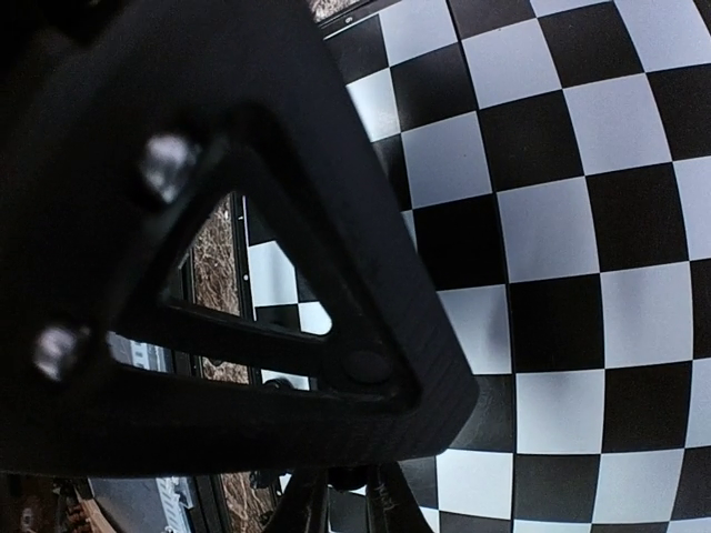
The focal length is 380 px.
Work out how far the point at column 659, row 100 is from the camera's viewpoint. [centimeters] approximately 8.6 centimeters
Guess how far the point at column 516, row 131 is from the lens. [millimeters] approximately 117 millimeters
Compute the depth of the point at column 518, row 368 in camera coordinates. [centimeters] approximately 12.0 centimeters
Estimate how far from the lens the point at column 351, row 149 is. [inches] approximately 1.7 inches
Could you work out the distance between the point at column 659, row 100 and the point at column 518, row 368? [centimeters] approximately 10.4 centimeters
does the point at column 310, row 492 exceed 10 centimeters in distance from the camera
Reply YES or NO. NO
